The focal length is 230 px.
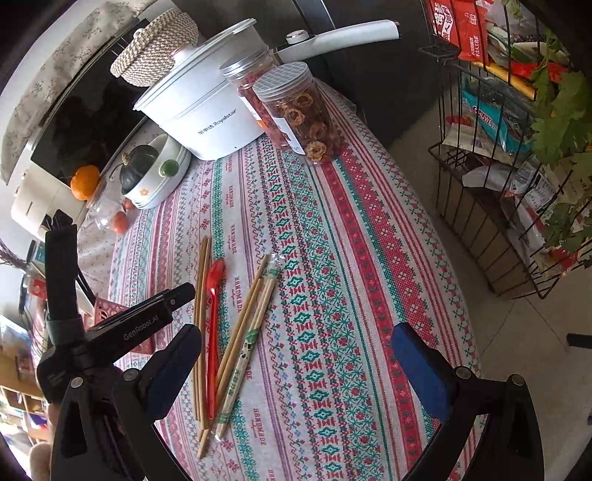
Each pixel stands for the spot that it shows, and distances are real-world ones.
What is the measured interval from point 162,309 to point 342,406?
0.525ft

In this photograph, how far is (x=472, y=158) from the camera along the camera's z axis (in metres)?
0.24

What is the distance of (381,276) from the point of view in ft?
0.59

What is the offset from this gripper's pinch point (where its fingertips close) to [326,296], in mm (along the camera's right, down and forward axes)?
(24, -5, 68)

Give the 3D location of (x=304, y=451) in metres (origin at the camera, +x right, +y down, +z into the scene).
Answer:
(0.006, 0.169, 0.148)

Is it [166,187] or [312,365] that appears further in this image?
[166,187]

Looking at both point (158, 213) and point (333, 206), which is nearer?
point (333, 206)

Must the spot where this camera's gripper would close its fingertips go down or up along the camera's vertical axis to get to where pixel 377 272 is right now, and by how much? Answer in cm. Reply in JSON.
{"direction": "up", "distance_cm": 2.6}

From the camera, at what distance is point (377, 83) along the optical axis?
0.38 meters

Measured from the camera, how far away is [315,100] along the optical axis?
17.9 cm

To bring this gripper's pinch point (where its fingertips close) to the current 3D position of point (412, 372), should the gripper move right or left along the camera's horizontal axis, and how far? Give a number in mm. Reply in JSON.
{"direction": "right", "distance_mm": 49}

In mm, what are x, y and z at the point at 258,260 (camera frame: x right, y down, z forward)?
(-42, 1, 242)

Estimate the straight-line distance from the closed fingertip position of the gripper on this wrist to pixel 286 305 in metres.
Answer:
0.08

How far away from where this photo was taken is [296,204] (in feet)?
0.81

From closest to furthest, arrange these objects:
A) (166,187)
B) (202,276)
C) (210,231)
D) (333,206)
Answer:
(333,206) → (202,276) → (210,231) → (166,187)

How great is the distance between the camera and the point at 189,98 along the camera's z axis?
0.21m

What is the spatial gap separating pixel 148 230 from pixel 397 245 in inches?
16.46

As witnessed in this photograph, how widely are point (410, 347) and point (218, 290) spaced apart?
0.22m

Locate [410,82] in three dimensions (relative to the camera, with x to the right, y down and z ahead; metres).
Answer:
(0.314, -0.497, 0.432)

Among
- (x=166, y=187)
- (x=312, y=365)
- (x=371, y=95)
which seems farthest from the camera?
(x=371, y=95)

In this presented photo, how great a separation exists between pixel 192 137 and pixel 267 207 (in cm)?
17.1

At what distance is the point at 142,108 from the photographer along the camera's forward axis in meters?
0.22

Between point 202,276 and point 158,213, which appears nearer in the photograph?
point 202,276

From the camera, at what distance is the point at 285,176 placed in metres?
0.27

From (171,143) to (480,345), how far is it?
0.72 metres

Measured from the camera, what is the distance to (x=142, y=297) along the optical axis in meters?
0.31

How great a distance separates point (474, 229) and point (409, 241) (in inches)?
9.72
